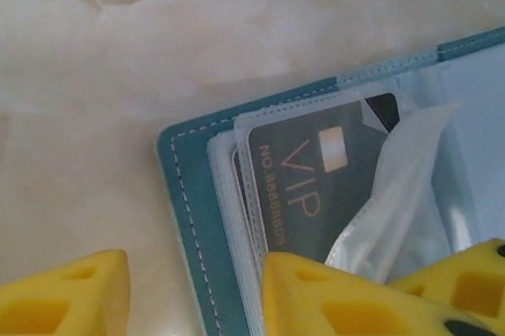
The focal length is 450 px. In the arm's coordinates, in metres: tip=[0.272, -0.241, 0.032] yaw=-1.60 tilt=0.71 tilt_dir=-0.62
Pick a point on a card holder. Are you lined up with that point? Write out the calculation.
Card holder: at (189, 208)
Where the gripper would land if lowered straight down: (161, 255)
Offset right in the image: about 0.005 m
Offset up in the image: about 0.011 m
Image right, in the arm's axes = (cos(yaw), sin(yaw)) = (cos(-1.60), sin(-1.60)) = (-0.029, -1.000)
Image up, in the arm's axes = (-sin(yaw), cos(yaw)) = (1.000, -0.029)
Move = offset right * image right + offset up * image up = 0.005 * (-0.029, -1.000) + 0.011 * (1.000, -0.029) = (0.011, -0.005) m
New position = tip + move = (0.272, -0.241) + (0.011, -0.005) = (0.283, -0.246) m
Distance to move = sqrt(0.011^2 + (-0.005)^2) = 0.012 m
Lined up (within 0.02 m)? 0.012 < 0.02, so yes
